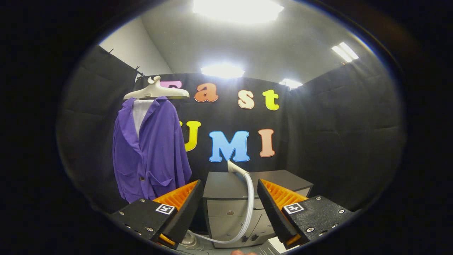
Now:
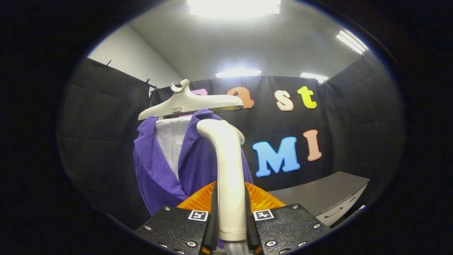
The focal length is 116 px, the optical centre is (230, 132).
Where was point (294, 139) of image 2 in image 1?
[247, 133]
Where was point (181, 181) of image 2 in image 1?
[139, 140]
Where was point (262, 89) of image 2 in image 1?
[228, 87]
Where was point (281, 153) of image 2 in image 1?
[233, 143]
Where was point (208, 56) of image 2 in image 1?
[198, 51]
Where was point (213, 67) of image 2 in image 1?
[200, 62]
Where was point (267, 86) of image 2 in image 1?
[234, 85]
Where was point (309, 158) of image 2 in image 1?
[261, 153]
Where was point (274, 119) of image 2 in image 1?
[233, 114]
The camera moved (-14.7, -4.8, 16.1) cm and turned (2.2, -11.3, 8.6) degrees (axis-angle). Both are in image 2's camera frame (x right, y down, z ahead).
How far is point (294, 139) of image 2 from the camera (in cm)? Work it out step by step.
Match in image 1: (247, 133)
Lens distortion: too large to triangulate
Estimated depth: about 81.1 cm
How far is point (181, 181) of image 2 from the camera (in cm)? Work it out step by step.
Match in image 1: (139, 140)
Lens distortion: too large to triangulate
Estimated depth: about 25.5 cm
